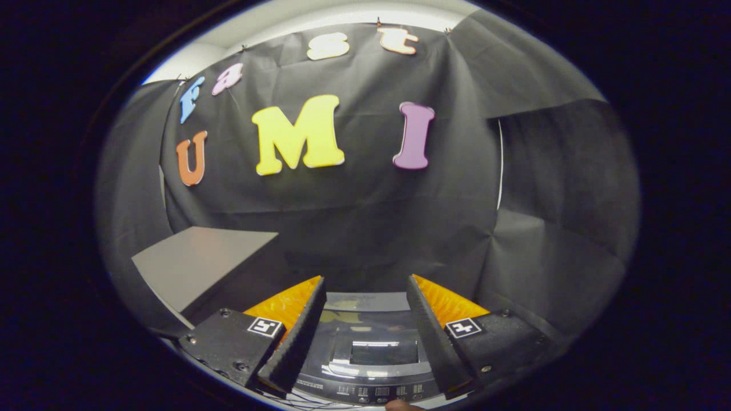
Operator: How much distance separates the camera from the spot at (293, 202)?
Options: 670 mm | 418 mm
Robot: 670 mm
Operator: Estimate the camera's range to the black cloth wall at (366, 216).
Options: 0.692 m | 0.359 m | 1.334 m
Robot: 0.692 m
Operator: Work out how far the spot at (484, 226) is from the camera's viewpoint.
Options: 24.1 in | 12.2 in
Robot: 24.1 in
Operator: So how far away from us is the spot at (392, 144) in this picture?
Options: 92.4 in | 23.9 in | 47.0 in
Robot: 23.9 in
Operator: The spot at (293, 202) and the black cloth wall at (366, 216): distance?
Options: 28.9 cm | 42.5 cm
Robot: 28.9 cm
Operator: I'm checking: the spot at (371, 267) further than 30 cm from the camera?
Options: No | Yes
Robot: Yes
